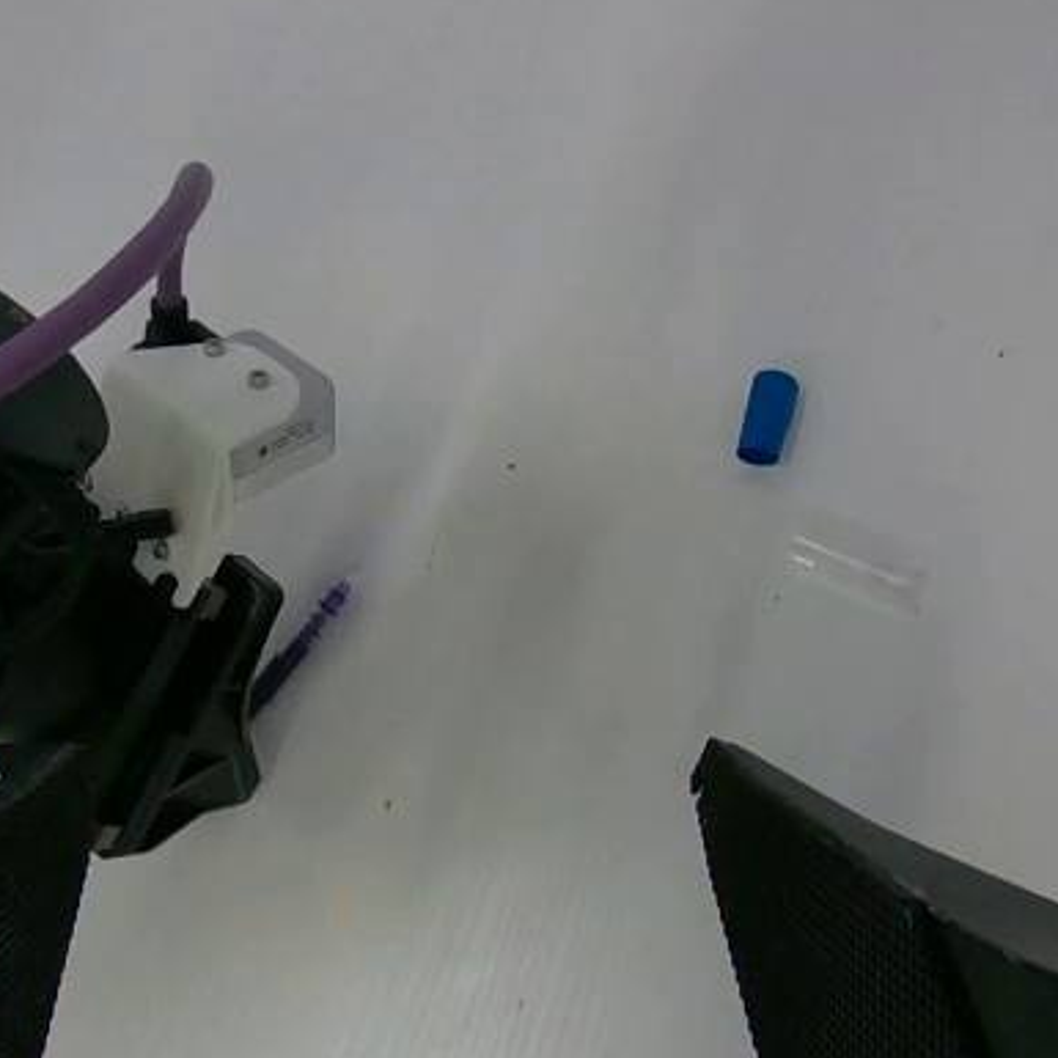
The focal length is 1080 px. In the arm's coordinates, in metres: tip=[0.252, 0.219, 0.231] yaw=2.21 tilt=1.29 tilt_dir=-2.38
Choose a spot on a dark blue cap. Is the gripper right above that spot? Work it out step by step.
Dark blue cap: at (768, 416)
Spot straight below the gripper: (657, 942)
Gap right in the image ≈ 0.056 m
Gap up in the image ≈ 0.171 m
Image right, in the arm's axes = (cos(yaw), sin(yaw)) = (cos(2.21), sin(2.21)) = (-0.597, 0.803)
Image up, in the arm's axes = (-sin(yaw), cos(yaw)) = (-0.803, -0.597)
Move = gap right · image right + gap up · image up = 0.056 · (-0.597, 0.803) + 0.171 · (-0.803, -0.597) = (-0.171, -0.057) m
New position = tip + move = (0.252, 0.219) + (-0.171, -0.057) = (0.081, 0.162) m
Length of the move = √((-0.171)² + (-0.057)²) = 0.180 m
Lined up (within 0.02 m)? 0.180 ≥ 0.02, so no
